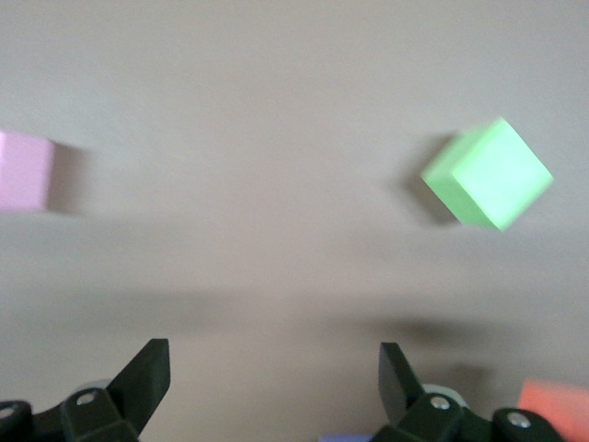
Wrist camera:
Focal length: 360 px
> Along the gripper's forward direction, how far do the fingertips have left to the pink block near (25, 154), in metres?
0.120
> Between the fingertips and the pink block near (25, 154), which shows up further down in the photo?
the fingertips
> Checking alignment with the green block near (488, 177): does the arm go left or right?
right
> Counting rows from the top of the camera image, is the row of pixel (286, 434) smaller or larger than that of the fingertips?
larger
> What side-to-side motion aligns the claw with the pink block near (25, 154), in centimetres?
20.2 to the left
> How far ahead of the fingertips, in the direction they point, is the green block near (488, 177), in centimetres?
11.1
